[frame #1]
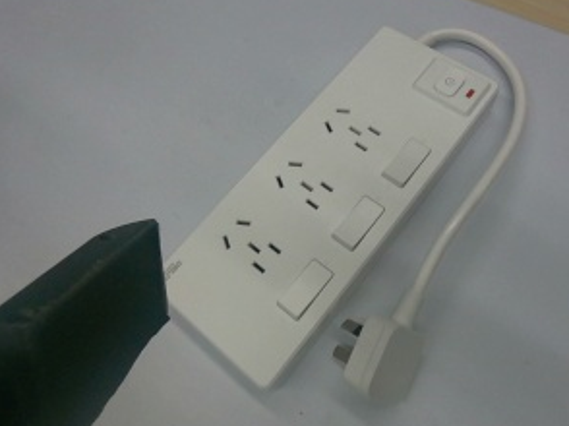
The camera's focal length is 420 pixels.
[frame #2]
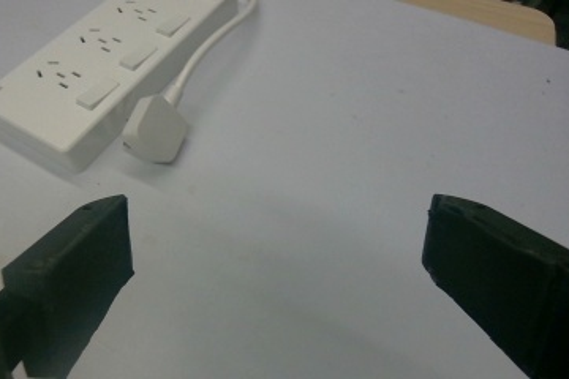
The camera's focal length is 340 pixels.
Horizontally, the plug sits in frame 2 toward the left.
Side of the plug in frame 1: right.
